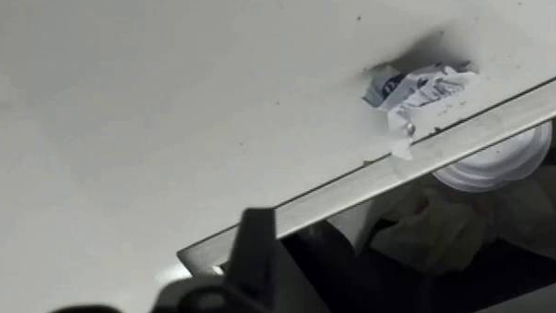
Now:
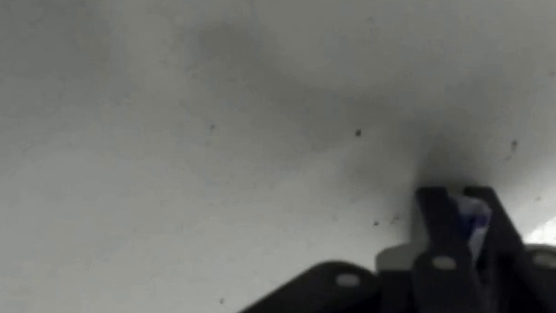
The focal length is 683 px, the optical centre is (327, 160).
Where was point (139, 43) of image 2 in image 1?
out of view
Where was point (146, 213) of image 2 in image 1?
[242, 52]
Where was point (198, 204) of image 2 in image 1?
[270, 49]
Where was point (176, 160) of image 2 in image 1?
[260, 24]
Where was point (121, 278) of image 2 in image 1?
[225, 86]
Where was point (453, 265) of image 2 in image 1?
on the gripper
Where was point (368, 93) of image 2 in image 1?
out of view
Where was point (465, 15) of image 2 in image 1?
out of view
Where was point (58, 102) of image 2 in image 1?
out of view
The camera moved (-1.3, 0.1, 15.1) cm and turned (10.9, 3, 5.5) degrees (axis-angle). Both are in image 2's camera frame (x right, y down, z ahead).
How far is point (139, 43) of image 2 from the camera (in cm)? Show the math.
In image 1: out of view, so can't triangulate
Estimated depth ≈ 16.4 cm
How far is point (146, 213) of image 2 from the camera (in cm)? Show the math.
In image 1: (242, 52)
Lens distortion: small
Corrected for the turn = (242, 52) rotated by (-10.9, -3, -5.5) degrees = (203, 193)
Shift in x = 203 - 146 = 57 px
Pixels from centre = 203 - 327 = -124 px
Depth = (focal length × move right - pixels from centre × move ahead) / shift = (683 × (-1.3) - (-124) × 15.1) / 57 = (-887.9 - (-1872.4)) / 57 = 984.5 / 57 = 17.3 cm
